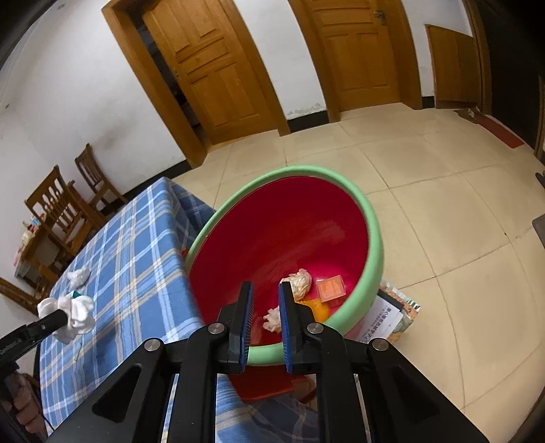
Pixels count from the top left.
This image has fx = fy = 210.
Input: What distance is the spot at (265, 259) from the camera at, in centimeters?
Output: approx. 39.7 centimeters
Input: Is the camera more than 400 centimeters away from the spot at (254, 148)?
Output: no
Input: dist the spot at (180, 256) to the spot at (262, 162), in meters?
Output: approx. 1.349 meters
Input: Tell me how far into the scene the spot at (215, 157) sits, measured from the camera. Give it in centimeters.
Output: approx. 188.1 centimeters
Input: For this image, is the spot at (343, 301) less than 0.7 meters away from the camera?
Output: yes
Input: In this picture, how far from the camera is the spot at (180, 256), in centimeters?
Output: approx. 23.1 centimeters
